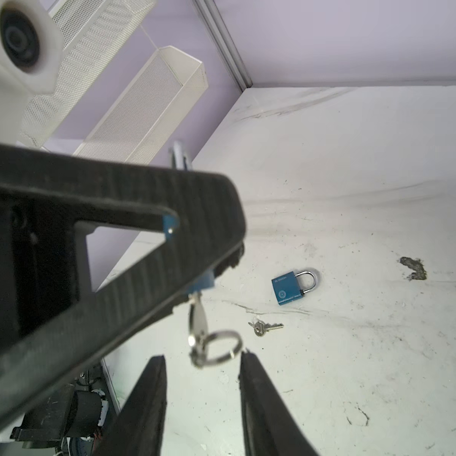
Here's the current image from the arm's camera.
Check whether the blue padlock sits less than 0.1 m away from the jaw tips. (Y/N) N
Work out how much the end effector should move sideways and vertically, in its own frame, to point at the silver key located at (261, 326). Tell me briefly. It's 0.093 m to the right and 0.211 m down.
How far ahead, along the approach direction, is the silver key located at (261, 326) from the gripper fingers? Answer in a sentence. Ignoring sideways offset, the silver key located at (261, 326) is ahead of the fingertips along the gripper's pointing direction by 0.207 m.
